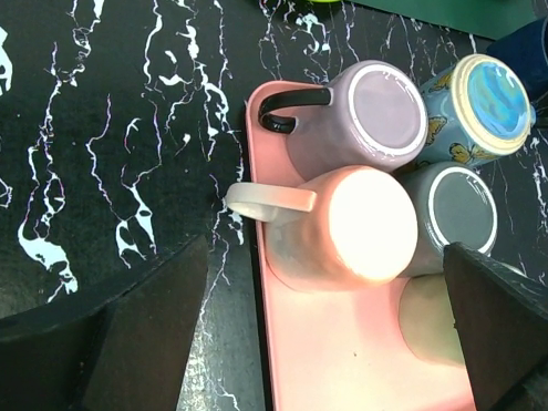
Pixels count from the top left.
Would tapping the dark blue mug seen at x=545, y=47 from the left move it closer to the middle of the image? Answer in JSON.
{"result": "no"}
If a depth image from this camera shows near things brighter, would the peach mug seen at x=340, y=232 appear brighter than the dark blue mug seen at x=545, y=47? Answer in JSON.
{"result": "yes"}
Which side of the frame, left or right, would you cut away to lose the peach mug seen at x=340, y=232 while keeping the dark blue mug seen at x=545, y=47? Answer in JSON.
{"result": "left"}
